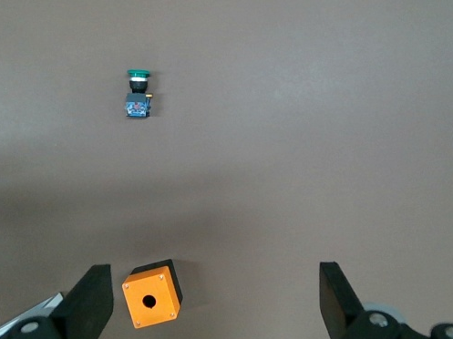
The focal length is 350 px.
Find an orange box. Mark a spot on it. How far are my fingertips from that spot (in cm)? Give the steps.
Where the fingertips would meet: pixel (215, 268), depth ≈ 16.4 cm
Orange box: pixel (152, 293), depth ≈ 56.9 cm
Forward = object depth - fingertip depth = 56.9 - 16.4 = 40.5 cm
Right of the fingertips ≈ -12.9 cm
Down from the fingertips ≈ 19.0 cm
Total distance = √(forward² + right² + down²) = √(40.5² + (-12.9)² + 19.0²) = 46.6 cm
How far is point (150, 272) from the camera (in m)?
0.59
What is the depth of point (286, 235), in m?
0.62
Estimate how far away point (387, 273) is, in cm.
62.2
